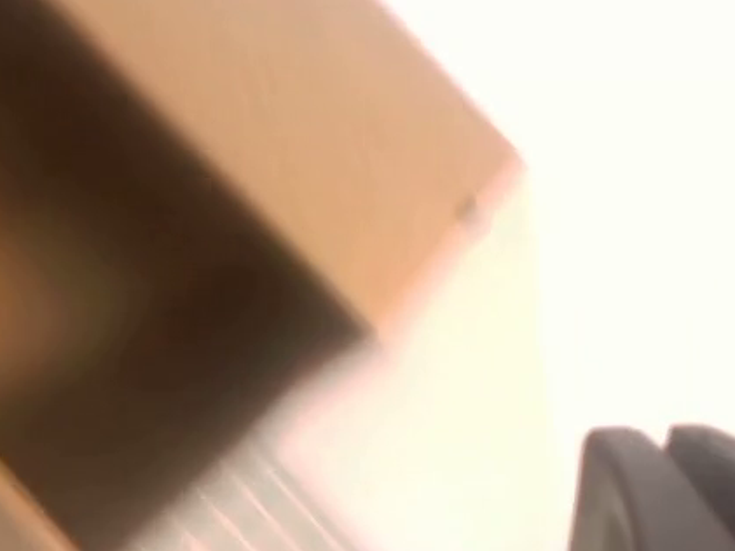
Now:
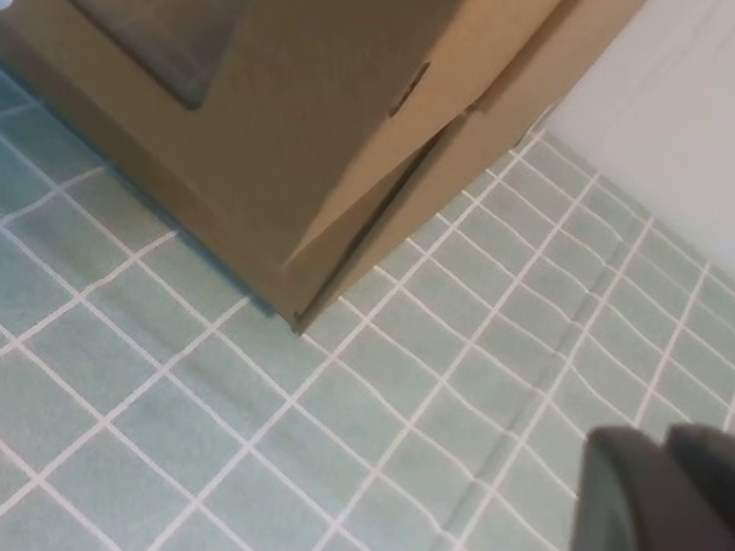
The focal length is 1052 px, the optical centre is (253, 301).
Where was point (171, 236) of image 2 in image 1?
out of view
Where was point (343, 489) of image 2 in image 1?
out of view
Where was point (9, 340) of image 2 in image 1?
out of view
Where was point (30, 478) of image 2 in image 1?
out of view
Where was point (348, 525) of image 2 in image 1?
out of view
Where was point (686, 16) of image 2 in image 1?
hidden
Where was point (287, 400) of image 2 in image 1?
out of view
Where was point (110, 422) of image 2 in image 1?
out of view
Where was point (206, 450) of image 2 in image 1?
out of view
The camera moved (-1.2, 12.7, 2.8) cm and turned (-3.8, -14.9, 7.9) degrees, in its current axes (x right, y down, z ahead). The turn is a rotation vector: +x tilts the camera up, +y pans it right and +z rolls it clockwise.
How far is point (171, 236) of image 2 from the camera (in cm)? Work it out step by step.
In image 1: out of view, so can't triangulate
Depth ≈ 49.6 cm
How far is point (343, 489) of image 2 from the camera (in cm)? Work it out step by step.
In image 1: out of view, so can't triangulate
Depth ≈ 44.2 cm
